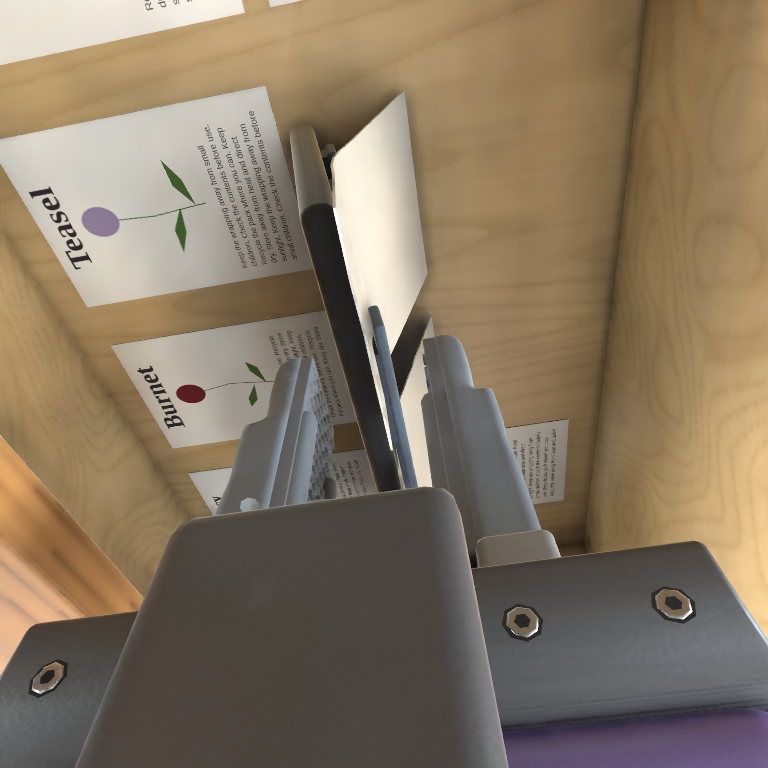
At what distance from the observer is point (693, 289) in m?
0.243

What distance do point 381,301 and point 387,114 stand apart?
8.3cm

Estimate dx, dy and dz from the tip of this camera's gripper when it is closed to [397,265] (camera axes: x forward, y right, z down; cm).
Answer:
(10.7, 0.9, -6.0)

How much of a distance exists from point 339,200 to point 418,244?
13.0 cm

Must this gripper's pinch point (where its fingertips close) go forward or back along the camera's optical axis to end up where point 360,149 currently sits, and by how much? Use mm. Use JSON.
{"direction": "forward", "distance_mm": 53}

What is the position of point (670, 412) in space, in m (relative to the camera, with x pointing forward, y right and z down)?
(0.286, 0.154, 0.015)

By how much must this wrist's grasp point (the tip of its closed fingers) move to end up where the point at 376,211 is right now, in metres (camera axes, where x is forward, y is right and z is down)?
(0.074, -0.001, -0.076)

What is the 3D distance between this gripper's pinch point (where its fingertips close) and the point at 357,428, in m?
0.256

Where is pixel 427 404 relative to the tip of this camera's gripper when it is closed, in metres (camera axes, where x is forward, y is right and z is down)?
(-0.035, 0.013, 0.004)

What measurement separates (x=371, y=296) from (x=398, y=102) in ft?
0.319

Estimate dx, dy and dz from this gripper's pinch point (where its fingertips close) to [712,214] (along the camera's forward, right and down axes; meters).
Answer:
(0.061, 0.138, -0.071)

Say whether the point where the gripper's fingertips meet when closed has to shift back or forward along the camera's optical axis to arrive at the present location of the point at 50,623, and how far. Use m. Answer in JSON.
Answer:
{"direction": "back", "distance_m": 0.082}

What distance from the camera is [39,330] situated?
323mm

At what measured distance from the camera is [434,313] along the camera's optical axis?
0.348 meters

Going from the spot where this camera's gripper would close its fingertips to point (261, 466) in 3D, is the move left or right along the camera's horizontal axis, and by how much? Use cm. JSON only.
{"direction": "left", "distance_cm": 2.4}

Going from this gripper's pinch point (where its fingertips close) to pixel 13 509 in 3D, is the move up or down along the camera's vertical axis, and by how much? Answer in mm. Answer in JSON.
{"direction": "down", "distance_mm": 27}

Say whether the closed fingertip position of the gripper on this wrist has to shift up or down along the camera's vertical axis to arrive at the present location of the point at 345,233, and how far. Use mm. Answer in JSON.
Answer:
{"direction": "up", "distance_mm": 51}

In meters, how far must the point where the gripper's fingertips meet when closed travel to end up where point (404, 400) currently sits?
0.132

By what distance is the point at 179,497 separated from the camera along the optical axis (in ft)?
1.496

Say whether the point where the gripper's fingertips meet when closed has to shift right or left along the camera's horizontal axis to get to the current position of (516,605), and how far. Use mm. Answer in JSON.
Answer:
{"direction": "right", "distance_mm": 19}
